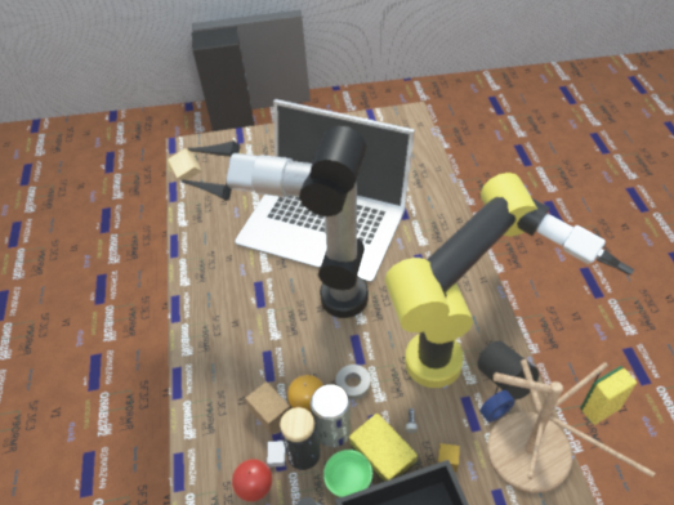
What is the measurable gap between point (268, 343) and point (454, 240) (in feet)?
1.46

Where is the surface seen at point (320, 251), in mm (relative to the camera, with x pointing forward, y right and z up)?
(1479, -38, 1)

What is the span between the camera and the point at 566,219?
2766mm

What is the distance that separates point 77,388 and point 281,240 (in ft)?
4.20

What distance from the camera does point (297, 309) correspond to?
4.574ft

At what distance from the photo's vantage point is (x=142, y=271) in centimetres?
270.0

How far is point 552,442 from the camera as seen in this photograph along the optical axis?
1162 mm

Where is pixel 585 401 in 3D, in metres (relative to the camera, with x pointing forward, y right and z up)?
(1.120, 0.432, -0.258)

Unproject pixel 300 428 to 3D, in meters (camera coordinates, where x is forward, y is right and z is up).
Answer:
(1.078, -0.059, -0.289)

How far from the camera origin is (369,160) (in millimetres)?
1508

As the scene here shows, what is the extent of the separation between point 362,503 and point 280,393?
0.908 ft

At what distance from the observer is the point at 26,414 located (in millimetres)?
2313

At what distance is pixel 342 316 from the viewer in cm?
136.4

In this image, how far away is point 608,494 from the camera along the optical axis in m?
2.02

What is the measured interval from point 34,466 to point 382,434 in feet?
5.02

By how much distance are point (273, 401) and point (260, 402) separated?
0.078 ft

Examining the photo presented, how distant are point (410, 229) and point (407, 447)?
0.55m

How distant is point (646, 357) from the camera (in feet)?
7.62
